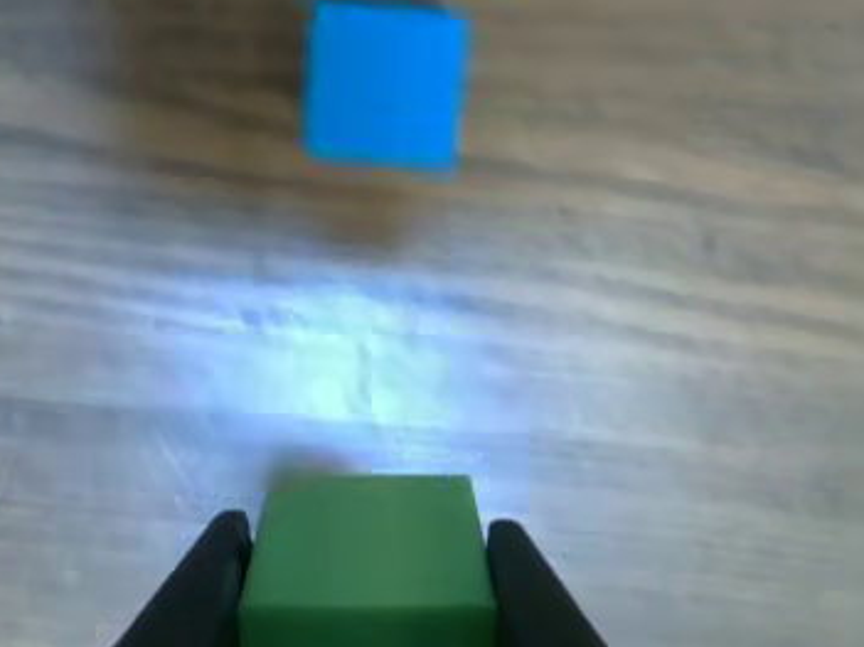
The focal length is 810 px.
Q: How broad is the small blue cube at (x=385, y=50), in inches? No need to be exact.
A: 1 inch
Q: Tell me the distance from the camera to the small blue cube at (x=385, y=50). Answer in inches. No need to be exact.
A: 5 inches
